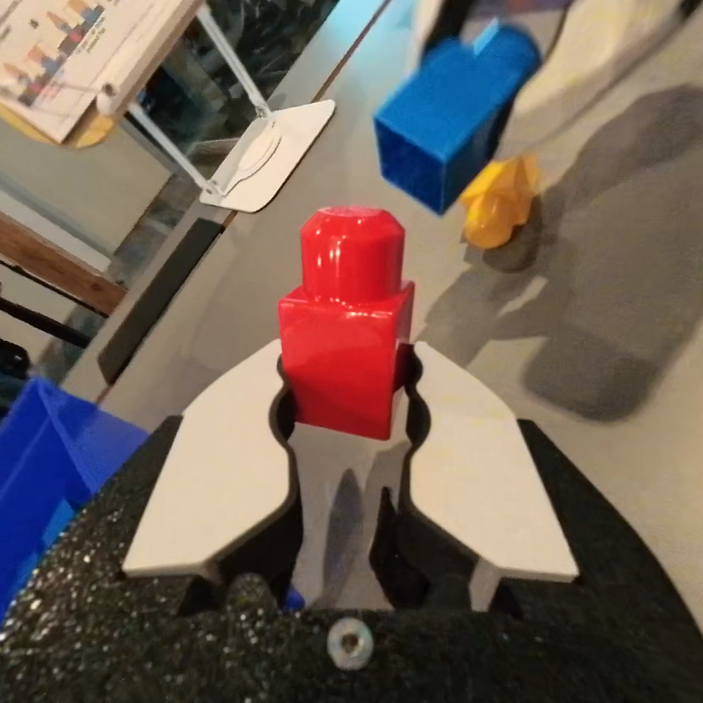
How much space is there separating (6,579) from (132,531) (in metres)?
0.405

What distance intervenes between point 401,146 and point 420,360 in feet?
0.245

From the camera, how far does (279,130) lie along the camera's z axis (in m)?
0.547

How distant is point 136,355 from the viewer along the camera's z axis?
0.483 metres

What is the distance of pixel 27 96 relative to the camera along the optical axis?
1.220 feet

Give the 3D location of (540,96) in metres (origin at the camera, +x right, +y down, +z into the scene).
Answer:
(0.058, -0.078, 0.126)

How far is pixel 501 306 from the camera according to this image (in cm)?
22.3

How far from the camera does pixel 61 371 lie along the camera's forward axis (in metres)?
2.880

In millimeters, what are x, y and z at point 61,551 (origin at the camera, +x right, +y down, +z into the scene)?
(-48, 33, 61)

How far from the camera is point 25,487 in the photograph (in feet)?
1.058

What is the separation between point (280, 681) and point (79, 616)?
3.2 centimetres

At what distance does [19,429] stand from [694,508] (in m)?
0.438

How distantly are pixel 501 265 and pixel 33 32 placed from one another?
0.473 m

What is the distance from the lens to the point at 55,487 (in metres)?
0.336

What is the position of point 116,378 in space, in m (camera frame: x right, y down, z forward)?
(-0.304, 0.037, 0.495)

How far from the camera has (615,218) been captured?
0.209m

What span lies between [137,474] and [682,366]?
0.198 meters

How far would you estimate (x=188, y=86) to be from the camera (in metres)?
3.389
